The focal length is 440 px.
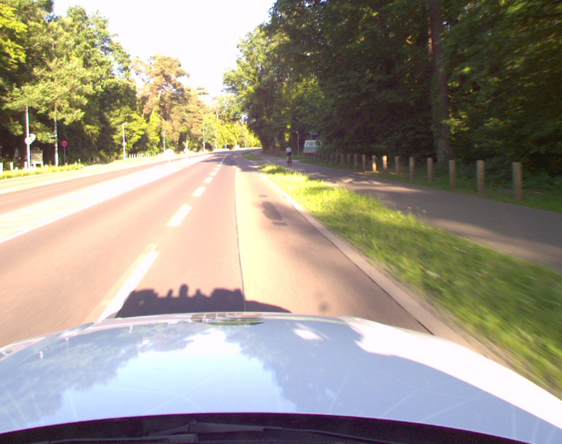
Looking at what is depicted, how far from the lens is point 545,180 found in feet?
43.4

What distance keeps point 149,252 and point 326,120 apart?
26861mm

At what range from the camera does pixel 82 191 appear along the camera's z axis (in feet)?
50.6

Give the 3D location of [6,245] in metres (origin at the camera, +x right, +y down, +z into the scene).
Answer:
(-4.50, 0.41, 6.77)

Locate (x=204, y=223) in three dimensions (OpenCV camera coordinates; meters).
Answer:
(-1.60, 0.02, 8.92)

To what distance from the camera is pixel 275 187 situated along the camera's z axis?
17.1 meters

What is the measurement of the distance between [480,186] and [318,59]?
13.3 meters

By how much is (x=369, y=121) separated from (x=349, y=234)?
21.0m

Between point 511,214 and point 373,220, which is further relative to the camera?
point 511,214

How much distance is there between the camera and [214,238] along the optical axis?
24.5ft

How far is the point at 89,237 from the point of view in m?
7.51

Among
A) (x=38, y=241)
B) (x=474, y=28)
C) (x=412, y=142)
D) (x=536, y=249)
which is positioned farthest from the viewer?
(x=412, y=142)

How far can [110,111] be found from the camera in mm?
63666

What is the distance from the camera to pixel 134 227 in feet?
27.5

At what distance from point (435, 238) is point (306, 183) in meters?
10.8

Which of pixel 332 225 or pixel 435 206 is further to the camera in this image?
pixel 435 206

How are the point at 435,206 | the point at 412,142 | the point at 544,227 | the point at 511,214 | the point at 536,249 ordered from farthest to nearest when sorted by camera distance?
the point at 412,142 > the point at 435,206 > the point at 511,214 > the point at 544,227 > the point at 536,249

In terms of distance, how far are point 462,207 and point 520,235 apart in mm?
3072

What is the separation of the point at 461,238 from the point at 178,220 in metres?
5.25

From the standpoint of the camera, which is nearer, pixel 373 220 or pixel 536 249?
pixel 536 249

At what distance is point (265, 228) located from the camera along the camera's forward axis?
334 inches

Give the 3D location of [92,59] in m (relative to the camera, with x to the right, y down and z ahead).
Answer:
(-24.88, -20.81, 52.45)

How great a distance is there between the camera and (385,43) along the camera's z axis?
19777 millimetres
